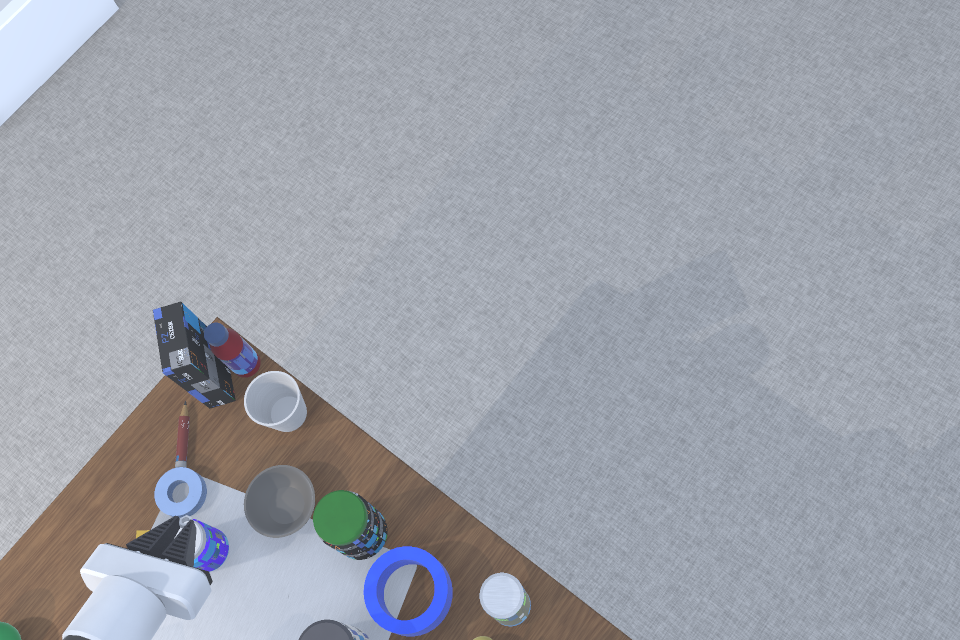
Is it the case that pixel (112, 353) lies farther from the camera than the cup at (275, 401)? Return a boolean.
True

Please tell me the depth of the jar at (350, 524) as seen from the camera.
1.23 metres.

Is the marker at (182, 438) located more distant from the camera compared to pixel (358, 412)? Return a boolean.
False

Pixel (374, 574) nearer to the lens than pixel (883, 246)? Return a boolean.
True

What depth does the camera see pixel (209, 565) at?
1.32 metres.

